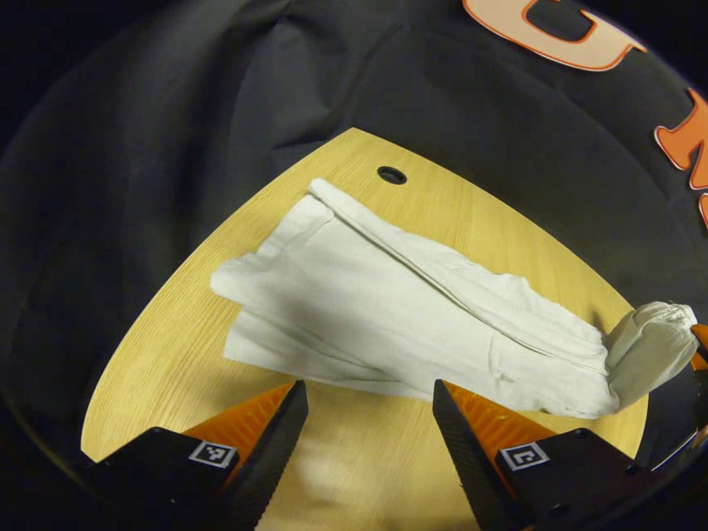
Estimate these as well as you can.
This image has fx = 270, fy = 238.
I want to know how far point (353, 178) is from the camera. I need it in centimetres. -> 41.3
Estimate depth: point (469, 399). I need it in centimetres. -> 10.6
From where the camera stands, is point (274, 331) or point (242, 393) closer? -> point (242, 393)
